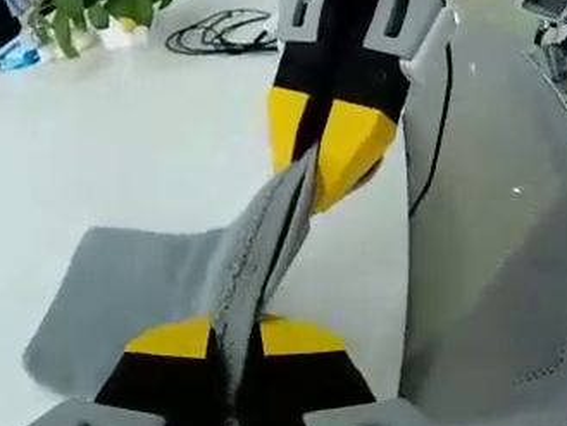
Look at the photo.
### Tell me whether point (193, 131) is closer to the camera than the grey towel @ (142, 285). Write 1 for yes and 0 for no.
0

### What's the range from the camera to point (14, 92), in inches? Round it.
25 in

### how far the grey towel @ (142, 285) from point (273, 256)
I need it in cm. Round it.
26 cm

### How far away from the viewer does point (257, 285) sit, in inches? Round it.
4 in

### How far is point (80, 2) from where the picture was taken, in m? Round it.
0.53 m

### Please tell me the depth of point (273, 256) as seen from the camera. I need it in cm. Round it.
12 cm

